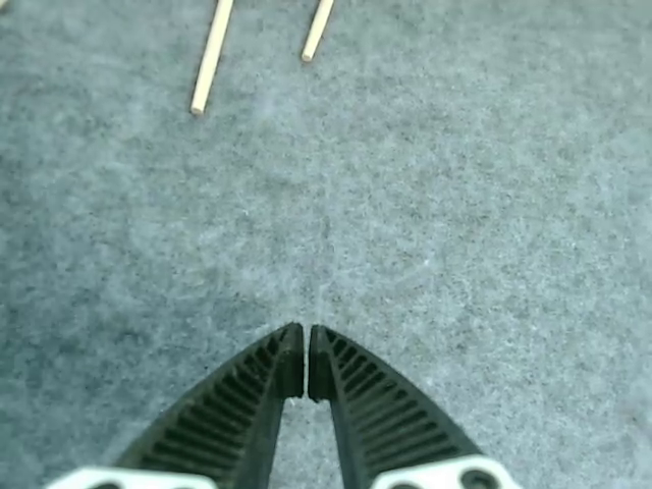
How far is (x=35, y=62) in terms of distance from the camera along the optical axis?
19.8cm

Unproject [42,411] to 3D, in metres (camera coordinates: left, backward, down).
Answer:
(0.096, -0.147, 0.054)

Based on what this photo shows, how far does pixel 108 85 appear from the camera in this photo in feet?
0.655

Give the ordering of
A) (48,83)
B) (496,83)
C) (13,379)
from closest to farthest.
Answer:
(13,379)
(48,83)
(496,83)

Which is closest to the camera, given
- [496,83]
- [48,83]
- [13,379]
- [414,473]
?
[414,473]

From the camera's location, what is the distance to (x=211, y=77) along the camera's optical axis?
20.8 centimetres

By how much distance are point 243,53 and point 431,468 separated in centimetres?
20.1

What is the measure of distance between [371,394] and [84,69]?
0.190 m

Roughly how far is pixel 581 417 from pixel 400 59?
18.2cm

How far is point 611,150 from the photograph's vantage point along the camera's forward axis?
238 millimetres

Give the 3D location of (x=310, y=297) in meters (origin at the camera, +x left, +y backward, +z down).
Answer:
(0.012, -0.178, 0.021)

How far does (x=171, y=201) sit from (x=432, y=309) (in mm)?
113

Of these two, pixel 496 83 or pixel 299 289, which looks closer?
pixel 299 289

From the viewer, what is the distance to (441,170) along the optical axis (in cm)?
21.3

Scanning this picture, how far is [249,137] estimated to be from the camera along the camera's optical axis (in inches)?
7.94

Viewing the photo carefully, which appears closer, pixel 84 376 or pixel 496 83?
pixel 84 376

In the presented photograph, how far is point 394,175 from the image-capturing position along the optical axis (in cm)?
20.7

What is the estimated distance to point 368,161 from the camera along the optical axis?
0.208 m

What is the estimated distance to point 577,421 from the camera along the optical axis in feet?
0.588

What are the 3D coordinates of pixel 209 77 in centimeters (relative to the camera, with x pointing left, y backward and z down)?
(6.0, -20.8, -7.5)

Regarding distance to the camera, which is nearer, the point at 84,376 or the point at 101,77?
the point at 84,376

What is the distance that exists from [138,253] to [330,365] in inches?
3.90

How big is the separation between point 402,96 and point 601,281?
12.6cm
